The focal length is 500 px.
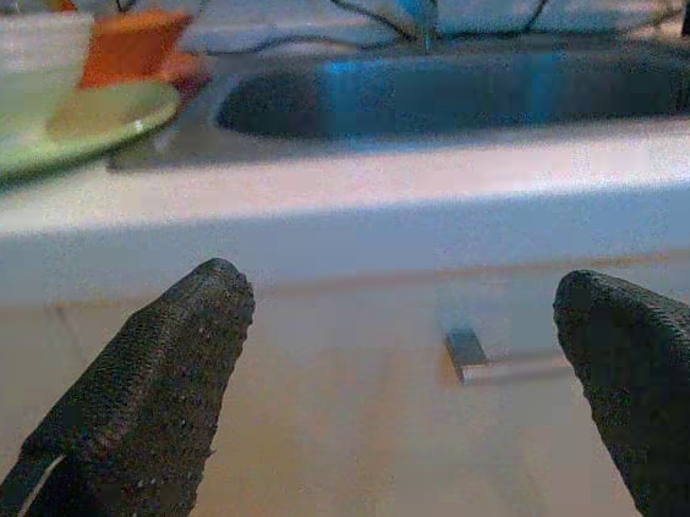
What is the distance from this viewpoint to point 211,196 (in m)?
0.229

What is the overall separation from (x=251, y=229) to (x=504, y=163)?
0.129 meters

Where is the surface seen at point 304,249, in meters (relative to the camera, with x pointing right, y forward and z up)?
(-0.017, 0.213, 0.004)

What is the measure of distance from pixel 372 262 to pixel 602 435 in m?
0.141

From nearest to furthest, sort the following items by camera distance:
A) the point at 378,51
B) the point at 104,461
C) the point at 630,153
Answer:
the point at 104,461
the point at 630,153
the point at 378,51

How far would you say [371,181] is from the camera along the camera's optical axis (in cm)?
23.4

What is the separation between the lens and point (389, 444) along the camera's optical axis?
0.964 feet

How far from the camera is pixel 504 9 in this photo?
661 mm

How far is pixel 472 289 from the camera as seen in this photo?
0.233 metres

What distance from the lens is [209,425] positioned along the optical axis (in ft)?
0.280

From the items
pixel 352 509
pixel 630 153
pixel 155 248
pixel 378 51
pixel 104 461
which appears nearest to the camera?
pixel 104 461

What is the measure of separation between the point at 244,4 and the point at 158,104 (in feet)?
1.154

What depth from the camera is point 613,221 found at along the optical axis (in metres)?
0.216

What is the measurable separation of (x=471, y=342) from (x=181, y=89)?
36.3cm

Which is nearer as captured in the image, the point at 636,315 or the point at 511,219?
the point at 636,315

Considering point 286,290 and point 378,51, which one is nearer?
point 286,290

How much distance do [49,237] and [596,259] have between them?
0.238m

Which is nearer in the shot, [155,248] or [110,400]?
[110,400]

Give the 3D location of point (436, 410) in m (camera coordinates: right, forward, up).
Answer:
(0.052, 0.280, -0.086)

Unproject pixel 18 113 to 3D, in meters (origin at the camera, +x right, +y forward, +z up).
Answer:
(-0.179, 0.275, 0.080)

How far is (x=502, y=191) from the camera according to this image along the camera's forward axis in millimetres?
215

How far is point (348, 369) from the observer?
25.8 cm
